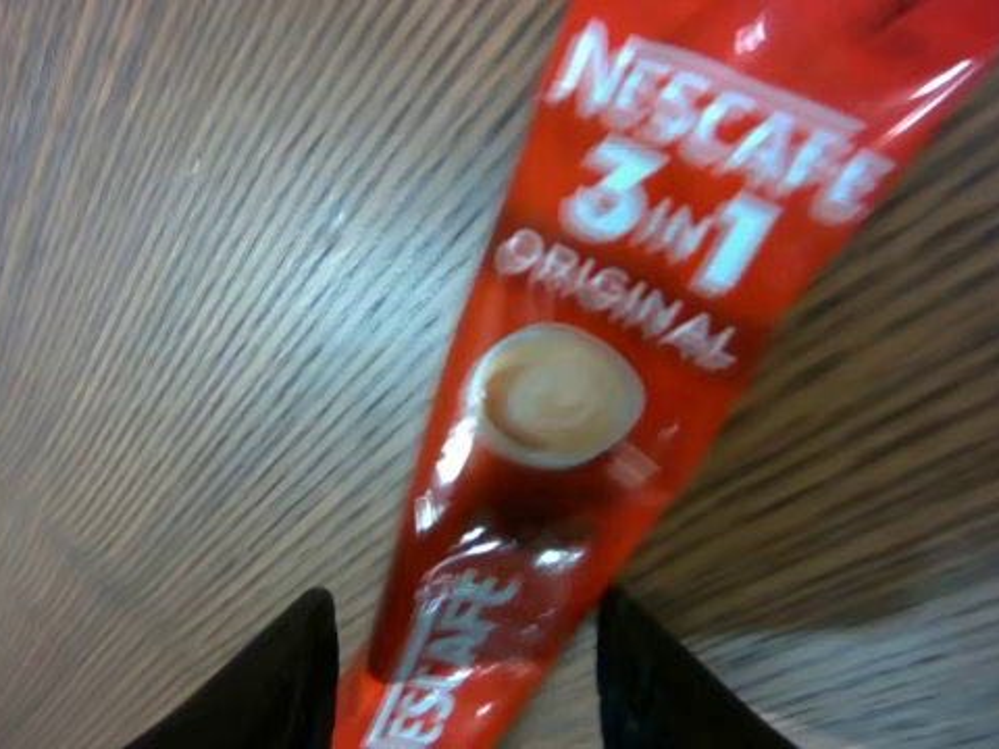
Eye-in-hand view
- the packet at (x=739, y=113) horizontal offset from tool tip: 2.4 centimeters to the right
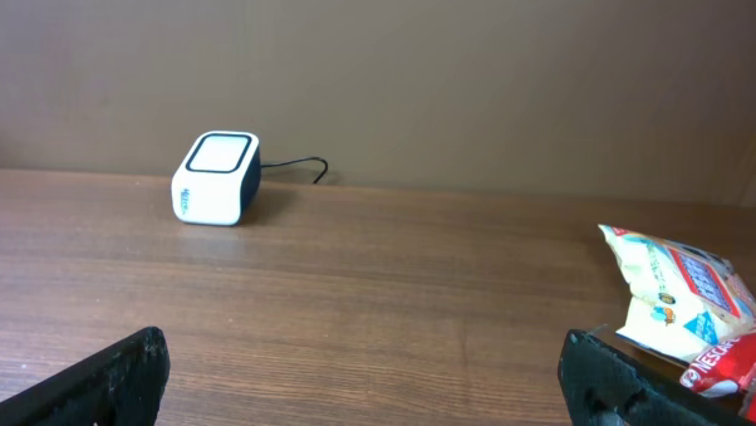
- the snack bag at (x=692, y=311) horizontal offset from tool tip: 26.7 centimeters to the right
